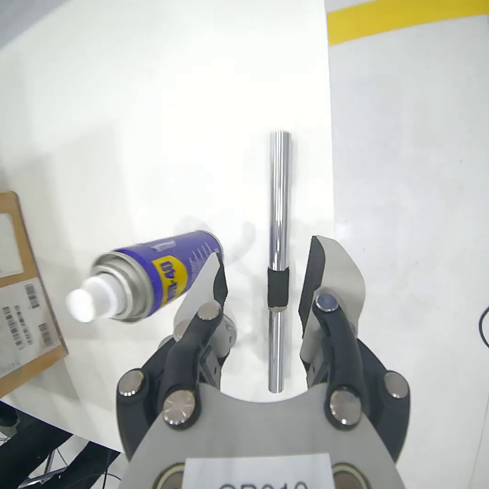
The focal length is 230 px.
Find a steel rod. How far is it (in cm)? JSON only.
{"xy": [278, 223], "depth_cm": 17.1}
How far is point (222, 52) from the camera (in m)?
0.16
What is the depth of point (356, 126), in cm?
66.9
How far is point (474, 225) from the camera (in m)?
0.63
